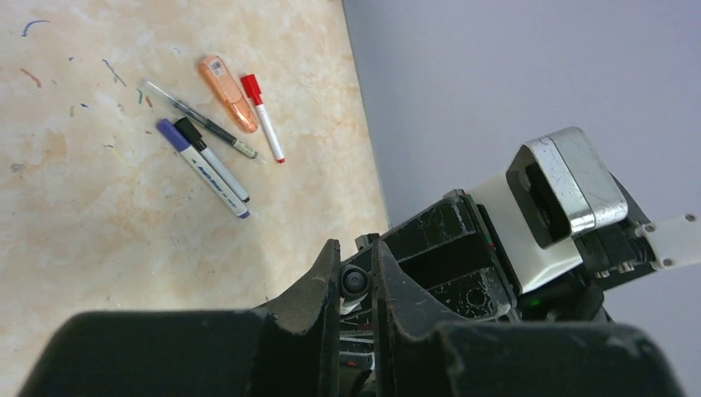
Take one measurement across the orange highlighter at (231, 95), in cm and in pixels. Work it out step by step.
Physical size ≈ 8.7 cm
Edges: (205, 57), (255, 130)
Size in the image = √((255 - 205)² + (130 - 57)²) = 88 px
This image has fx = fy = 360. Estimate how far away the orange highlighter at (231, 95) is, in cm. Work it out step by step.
Distance = focal length · physical size / size in the image = 360 · 8.7 / 88 = 35.6 cm
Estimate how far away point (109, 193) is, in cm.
28.2
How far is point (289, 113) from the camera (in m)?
0.46
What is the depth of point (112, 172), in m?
0.28
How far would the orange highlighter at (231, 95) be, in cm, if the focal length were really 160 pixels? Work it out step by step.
Distance = focal length · physical size / size in the image = 160 · 8.7 / 88 = 15.8 cm
